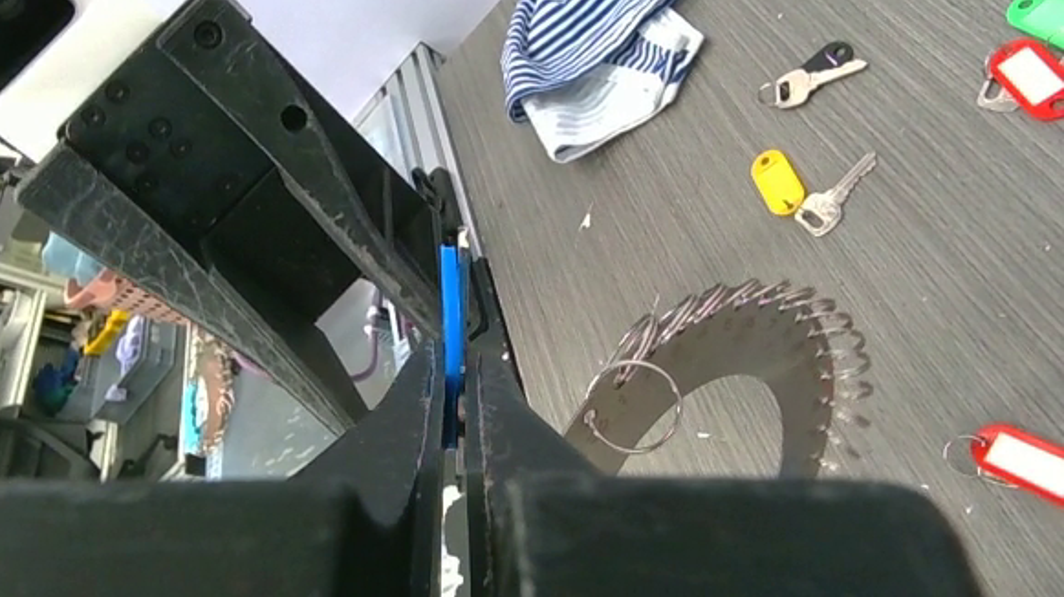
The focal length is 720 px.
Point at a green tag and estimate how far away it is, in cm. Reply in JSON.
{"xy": [1024, 15], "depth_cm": 35.5}
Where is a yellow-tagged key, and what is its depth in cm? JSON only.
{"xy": [781, 189], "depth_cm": 42.3}
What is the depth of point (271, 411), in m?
0.815
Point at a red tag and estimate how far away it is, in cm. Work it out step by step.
Position in the image: (1009, 455)
Endpoints: (1012, 484), (1033, 436)
Size in the image = sqrt((1033 - 1012)^2 + (484 - 436)^2) = 52 px
Real size ≈ 2.2 cm
Depth = focal length * real size / size in the image = 720 * 2.2 / 52 = 30.5 cm
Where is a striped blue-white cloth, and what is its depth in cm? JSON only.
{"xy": [597, 54], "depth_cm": 55.7}
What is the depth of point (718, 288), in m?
0.436
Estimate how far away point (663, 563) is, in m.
0.032
